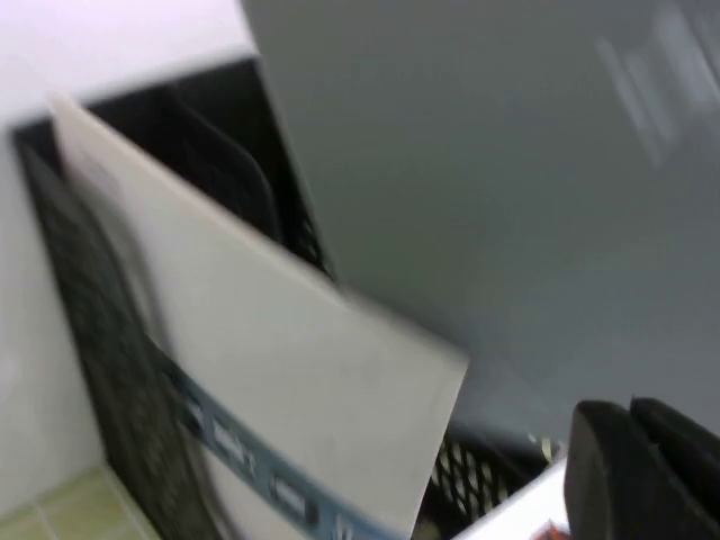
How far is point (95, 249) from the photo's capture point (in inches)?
12.14

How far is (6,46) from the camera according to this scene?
12.70 inches

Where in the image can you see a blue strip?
(257, 464)

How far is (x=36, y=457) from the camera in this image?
48.9cm

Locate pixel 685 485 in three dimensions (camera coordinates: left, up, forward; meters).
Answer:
(-0.042, -0.027, 0.089)

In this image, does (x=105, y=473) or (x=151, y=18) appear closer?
(x=151, y=18)

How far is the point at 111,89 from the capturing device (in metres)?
0.37

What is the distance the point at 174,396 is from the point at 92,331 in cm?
8.4

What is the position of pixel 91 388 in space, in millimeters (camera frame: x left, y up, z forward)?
(184, -76, 468)

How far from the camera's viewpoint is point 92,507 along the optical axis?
0.51 metres

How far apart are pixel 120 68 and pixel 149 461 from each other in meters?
0.23

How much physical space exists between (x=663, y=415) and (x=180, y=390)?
0.27 m

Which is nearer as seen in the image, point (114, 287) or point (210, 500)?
point (114, 287)

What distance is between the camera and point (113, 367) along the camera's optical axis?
392 millimetres

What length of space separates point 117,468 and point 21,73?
0.31m

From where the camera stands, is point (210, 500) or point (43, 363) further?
point (43, 363)

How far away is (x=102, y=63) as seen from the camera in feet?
1.19

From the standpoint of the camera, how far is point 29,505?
50.9 centimetres
